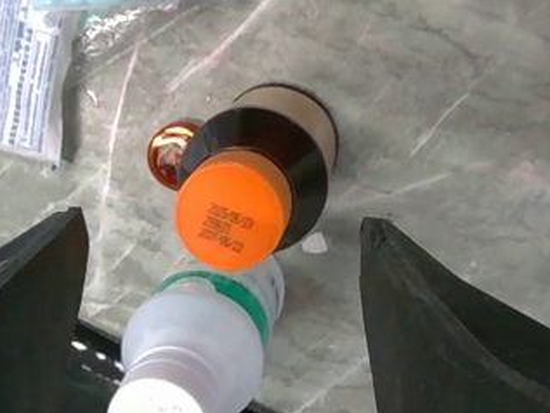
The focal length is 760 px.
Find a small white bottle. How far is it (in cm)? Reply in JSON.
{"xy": [198, 328], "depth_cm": 22.6}
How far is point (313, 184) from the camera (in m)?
0.21
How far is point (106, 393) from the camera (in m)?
0.32
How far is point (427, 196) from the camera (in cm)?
27.8
